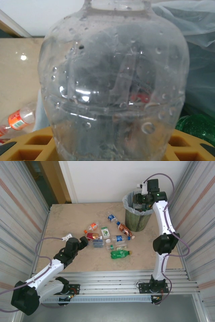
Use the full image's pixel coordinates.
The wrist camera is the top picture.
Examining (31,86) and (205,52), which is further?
(31,86)

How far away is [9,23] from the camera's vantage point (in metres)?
0.54

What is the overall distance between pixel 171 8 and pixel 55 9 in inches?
15.69

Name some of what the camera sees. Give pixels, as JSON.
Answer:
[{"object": "clear bottle", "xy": [114, 87]}]

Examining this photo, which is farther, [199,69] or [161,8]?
[199,69]

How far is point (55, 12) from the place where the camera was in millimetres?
437

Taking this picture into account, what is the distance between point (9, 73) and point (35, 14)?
0.857ft

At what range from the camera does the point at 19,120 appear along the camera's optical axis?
1.254 ft

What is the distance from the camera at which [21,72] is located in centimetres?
51.9

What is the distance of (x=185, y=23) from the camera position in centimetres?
13.3

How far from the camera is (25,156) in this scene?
0.06 metres

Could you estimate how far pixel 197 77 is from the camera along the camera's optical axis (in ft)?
0.59

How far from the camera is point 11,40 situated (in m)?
0.60

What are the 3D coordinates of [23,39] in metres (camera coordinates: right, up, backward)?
(-0.369, 0.178, -0.582)

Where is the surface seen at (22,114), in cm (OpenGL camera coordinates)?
(-24.6, -10.2, -38.3)

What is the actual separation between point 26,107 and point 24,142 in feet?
1.27

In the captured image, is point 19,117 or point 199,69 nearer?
point 199,69

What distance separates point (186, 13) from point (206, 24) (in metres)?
0.02
